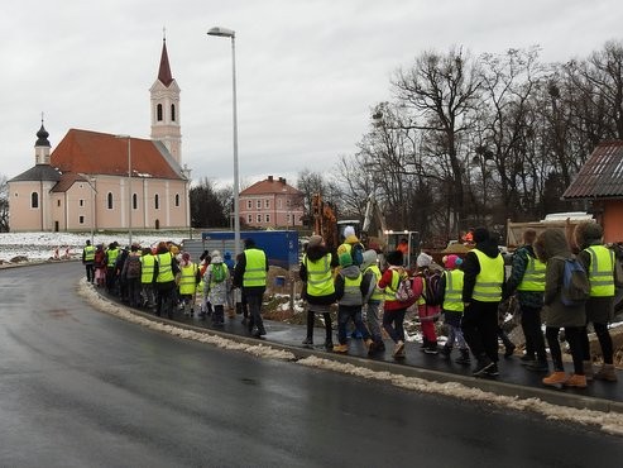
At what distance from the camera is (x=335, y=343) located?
11.9 m

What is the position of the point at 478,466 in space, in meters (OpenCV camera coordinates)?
(1.32, 1.84, 5.62)

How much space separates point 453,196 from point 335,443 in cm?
4110

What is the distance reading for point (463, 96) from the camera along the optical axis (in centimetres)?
4621

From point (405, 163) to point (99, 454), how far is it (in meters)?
44.5

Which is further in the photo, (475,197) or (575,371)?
(475,197)

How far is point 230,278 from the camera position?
15.8 meters

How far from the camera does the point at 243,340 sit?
12.6 meters

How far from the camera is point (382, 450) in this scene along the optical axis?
19.8 ft

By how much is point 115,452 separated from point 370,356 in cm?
515

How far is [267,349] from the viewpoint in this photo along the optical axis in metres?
11.6

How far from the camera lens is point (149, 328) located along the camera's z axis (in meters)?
15.2

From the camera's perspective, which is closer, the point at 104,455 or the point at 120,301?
the point at 104,455

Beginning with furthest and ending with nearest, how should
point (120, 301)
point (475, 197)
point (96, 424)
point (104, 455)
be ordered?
1. point (475, 197)
2. point (120, 301)
3. point (96, 424)
4. point (104, 455)

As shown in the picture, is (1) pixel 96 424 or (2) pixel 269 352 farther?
(2) pixel 269 352

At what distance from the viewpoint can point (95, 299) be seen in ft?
71.8

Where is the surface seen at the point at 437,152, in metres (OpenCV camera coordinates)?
(8.25, -5.33, 46.30)

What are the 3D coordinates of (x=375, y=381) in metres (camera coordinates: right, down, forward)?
(0.84, 1.92, 9.20)

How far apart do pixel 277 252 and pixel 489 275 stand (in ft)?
69.5

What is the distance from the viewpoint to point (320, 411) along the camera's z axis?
296 inches

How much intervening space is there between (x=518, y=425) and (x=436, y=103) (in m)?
42.0

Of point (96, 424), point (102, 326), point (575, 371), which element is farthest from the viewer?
point (102, 326)

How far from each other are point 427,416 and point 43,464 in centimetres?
376
